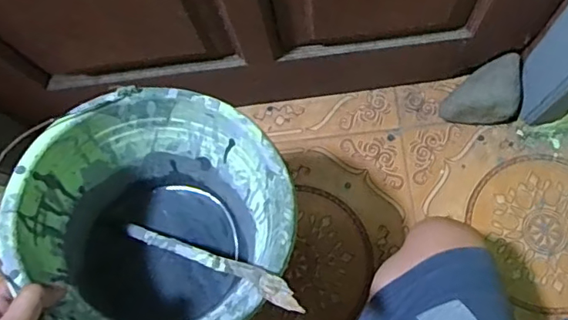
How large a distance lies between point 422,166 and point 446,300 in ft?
1.11

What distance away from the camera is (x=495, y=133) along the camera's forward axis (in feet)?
2.83

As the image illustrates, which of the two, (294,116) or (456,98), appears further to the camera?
(294,116)

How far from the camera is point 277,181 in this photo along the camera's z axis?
1.689 ft

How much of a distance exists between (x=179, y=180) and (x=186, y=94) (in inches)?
5.32

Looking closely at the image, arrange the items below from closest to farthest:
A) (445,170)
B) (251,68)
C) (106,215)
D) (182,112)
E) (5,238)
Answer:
(5,238) → (182,112) → (106,215) → (251,68) → (445,170)

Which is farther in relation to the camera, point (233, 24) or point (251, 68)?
point (251, 68)

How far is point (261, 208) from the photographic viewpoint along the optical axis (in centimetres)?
55.5

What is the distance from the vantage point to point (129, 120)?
1.803ft

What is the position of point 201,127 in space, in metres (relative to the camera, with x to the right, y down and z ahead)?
(-0.084, -0.034, 0.562)

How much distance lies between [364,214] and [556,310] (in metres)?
0.32

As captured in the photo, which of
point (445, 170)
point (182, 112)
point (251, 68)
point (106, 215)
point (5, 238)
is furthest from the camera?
point (445, 170)

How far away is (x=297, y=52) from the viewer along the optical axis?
2.460 ft

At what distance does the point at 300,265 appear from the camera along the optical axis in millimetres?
838

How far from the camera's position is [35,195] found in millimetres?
499

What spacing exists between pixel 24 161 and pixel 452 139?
636 mm

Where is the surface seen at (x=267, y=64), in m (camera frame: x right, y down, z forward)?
(-0.021, -0.136, 0.763)

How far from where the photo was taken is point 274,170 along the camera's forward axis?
51.4 centimetres

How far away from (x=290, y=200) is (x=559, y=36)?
0.45 metres

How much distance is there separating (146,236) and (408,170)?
17.93 inches

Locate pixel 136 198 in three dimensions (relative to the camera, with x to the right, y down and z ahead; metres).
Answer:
(-0.167, 0.044, 0.626)

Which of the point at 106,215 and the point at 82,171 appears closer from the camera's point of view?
the point at 82,171

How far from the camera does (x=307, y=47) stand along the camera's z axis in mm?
746
